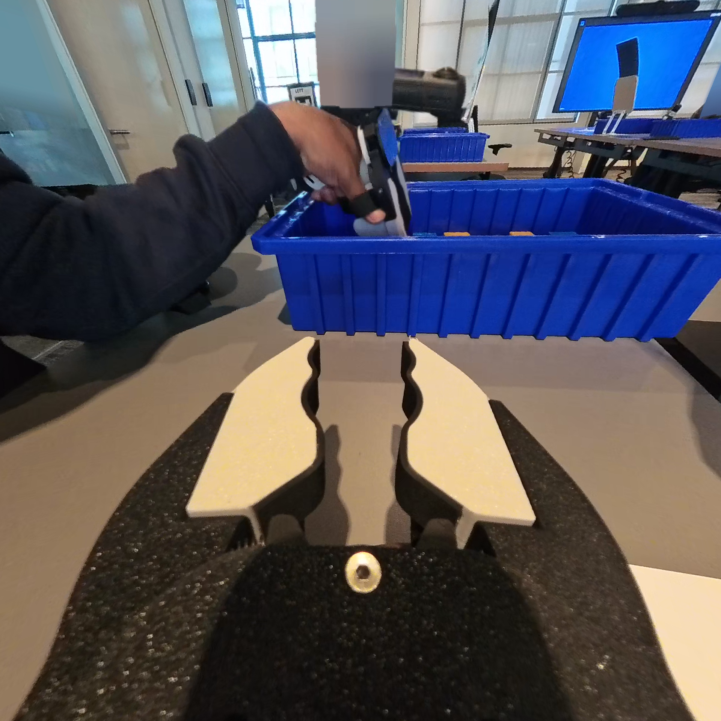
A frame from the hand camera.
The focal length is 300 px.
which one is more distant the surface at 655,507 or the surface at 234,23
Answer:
The surface at 234,23
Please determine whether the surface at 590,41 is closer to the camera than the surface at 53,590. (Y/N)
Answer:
N
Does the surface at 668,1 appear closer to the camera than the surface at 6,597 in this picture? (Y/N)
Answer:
N
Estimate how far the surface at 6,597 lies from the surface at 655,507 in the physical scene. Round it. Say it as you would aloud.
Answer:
Thirty-four centimetres
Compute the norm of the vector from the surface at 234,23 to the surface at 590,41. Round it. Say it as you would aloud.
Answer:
Four hundred twenty-eight centimetres
